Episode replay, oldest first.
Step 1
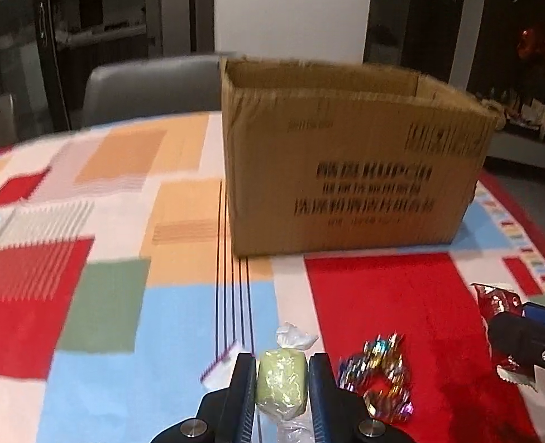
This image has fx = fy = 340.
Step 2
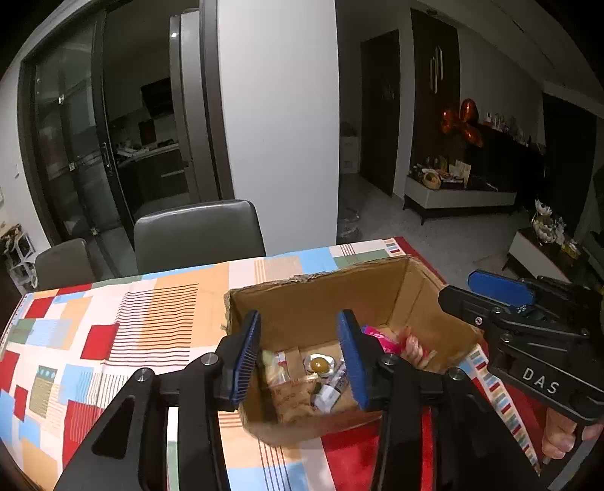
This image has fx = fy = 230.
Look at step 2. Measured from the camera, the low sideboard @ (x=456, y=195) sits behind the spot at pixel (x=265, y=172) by 758 millimeters.
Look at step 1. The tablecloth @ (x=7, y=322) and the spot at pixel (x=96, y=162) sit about 300 millimeters from each other.
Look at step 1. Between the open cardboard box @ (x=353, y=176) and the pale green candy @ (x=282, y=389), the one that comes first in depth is the pale green candy.
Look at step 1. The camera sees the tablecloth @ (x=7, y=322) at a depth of 240 millimeters.
